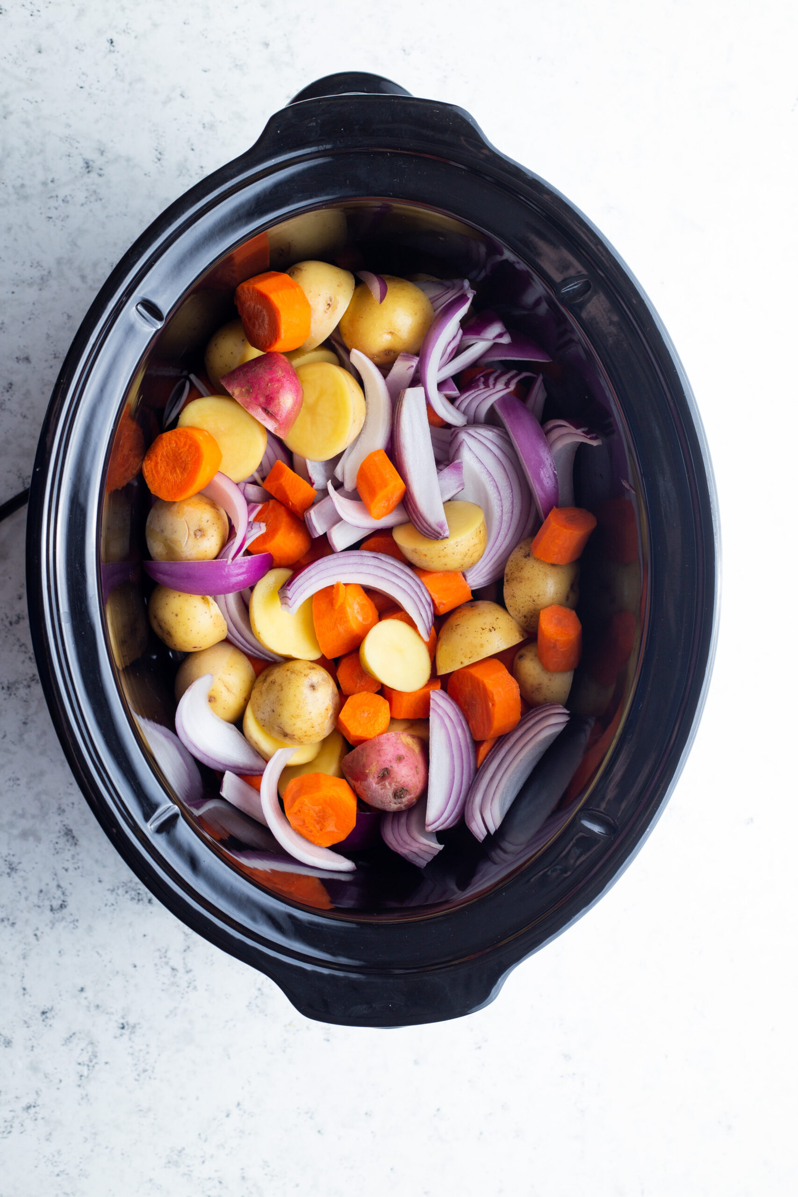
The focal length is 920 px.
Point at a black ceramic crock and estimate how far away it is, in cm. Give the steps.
Pixel: (595, 376)
Endpoints: (365, 1022), (372, 82)
Size in pixels = sqrt((372 - 365)^2 + (1022 - 82)^2) = 940 px
Physical size ≈ 35.0 cm
Depth = focal length * physical size / size in pixels = 920 * 35.0 / 940 = 34.3 cm
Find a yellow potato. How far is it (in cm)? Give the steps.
Pixel: (326, 412)
Endpoints: (315, 460), (337, 366)
Size in pixels = sqrt((337 - 315)^2 + (460 - 366)^2) = 97 px
Physical size ≈ 4.1 cm
Depth = focal length * physical size / size in pixels = 920 * 4.1 / 97 = 38.9 cm
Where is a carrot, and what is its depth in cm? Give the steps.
Pixel: (486, 698)
Endpoints: (470, 666), (504, 733)
Size in pixels = sqrt((504 - 470)^2 + (733 - 666)^2) = 75 px
Physical size ≈ 3.2 cm
Depth = focal length * physical size / size in pixels = 920 * 3.2 / 75 = 39.3 cm
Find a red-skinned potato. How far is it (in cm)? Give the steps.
Pixel: (267, 390)
Endpoints: (243, 364), (294, 420)
Size in pixels = sqrt((294 - 243)^2 + (420 - 364)^2) = 76 px
Physical size ≈ 3.1 cm
Depth = focal length * physical size / size in pixels = 920 * 3.1 / 76 = 37.5 cm
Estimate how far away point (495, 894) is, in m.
0.350
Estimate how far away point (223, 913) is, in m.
0.338
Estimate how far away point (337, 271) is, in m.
0.382
